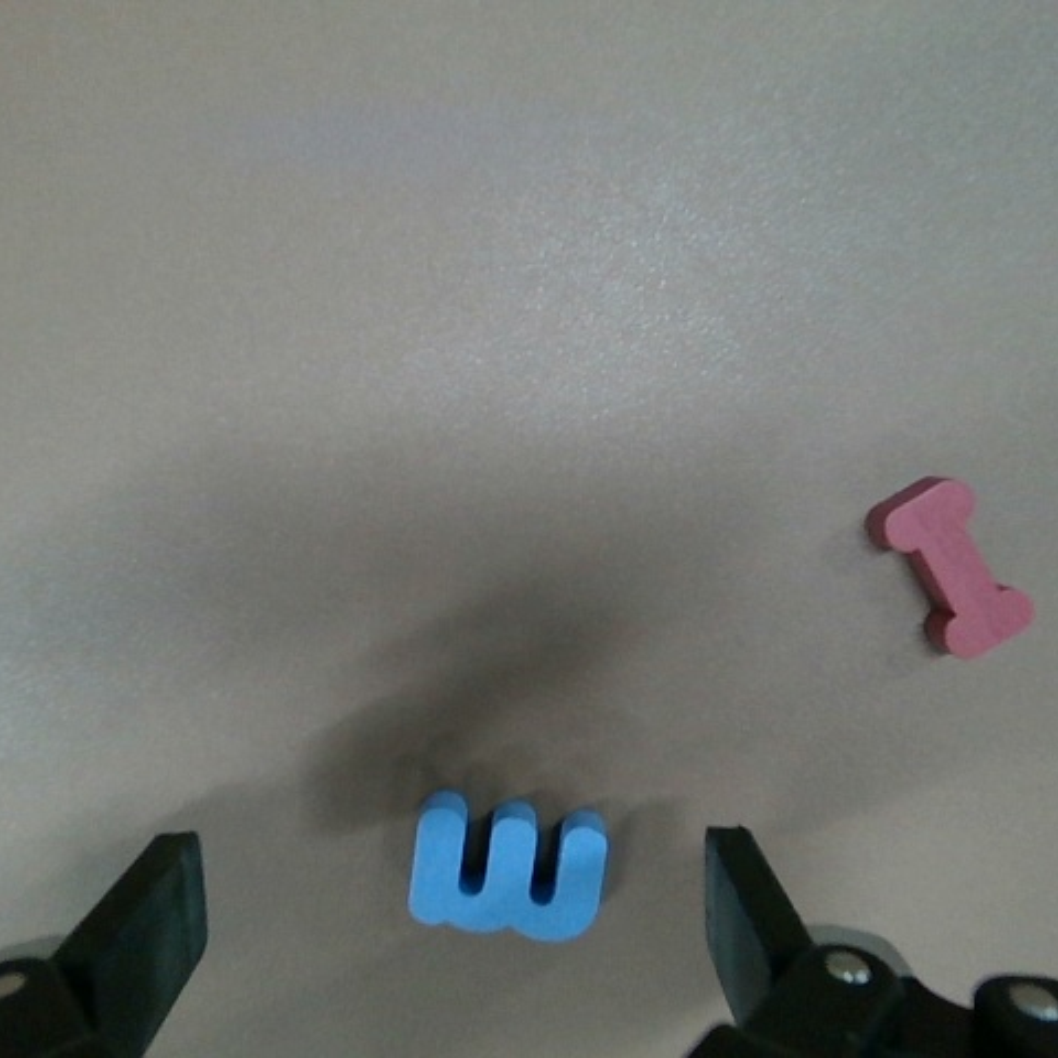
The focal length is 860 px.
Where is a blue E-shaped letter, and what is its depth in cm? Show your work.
Position in the image: (512, 867)
Endpoints: (412, 855), (604, 881)
Span in pixels = √((604 − 412)² + (881 − 855)²) = 194 px
True span ≈ 3.6 cm
Depth = focal length × true span / span in pixels = 860 × 3.6 / 194 = 16.0 cm
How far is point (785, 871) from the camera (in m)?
0.166
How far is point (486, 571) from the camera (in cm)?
15.9
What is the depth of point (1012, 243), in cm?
15.1
